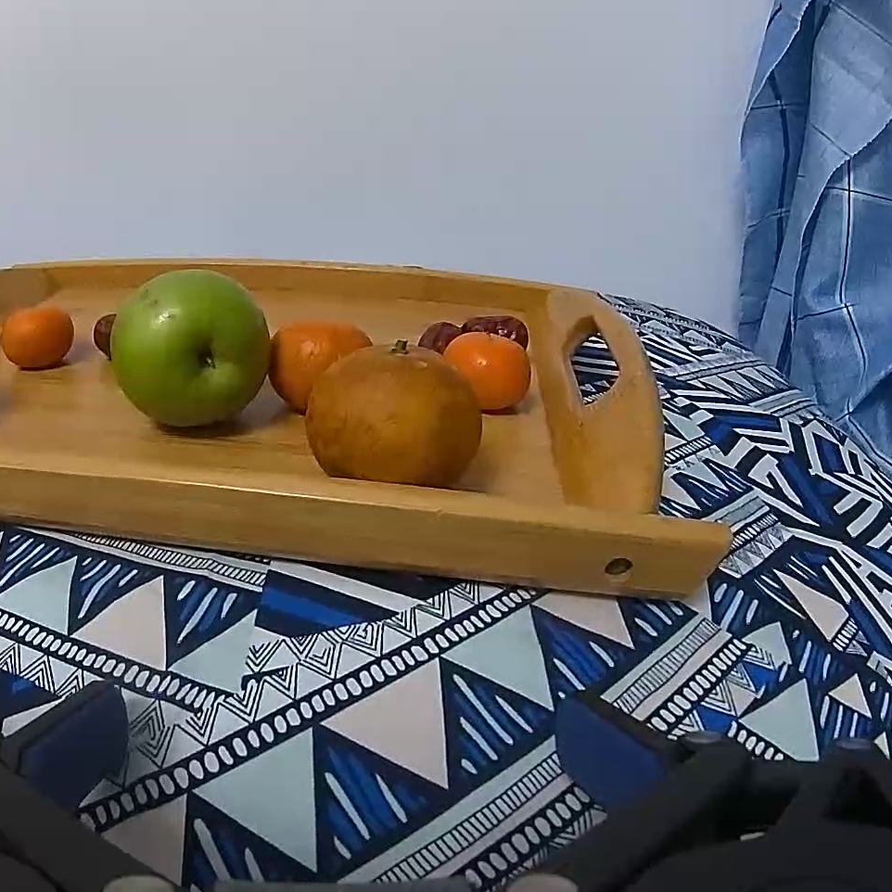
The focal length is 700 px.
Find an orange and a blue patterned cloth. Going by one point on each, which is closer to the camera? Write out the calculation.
Orange: at (302, 349), depth ≈ 24.2 cm
Blue patterned cloth: at (869, 190), depth ≈ 37.1 cm
Comparison: 24.2 < 37.1
Closer: orange
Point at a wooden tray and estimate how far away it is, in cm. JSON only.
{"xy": [591, 528], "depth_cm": 17.4}
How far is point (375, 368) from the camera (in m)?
0.191
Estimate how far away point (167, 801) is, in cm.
13.9
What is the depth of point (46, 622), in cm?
17.8
